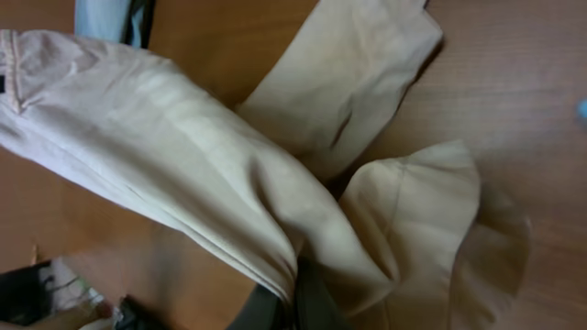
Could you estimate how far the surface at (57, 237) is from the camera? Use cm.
approx. 89.3 cm

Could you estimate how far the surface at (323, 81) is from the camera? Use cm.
approx. 37.2 cm

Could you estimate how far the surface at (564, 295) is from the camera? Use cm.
approx. 26.1 cm

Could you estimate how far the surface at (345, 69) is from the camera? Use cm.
approx. 35.8 cm

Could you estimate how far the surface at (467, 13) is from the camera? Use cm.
approx. 29.7 cm

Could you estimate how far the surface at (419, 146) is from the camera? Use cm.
approx. 32.4 cm

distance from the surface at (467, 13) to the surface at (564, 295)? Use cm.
approx. 27.8 cm

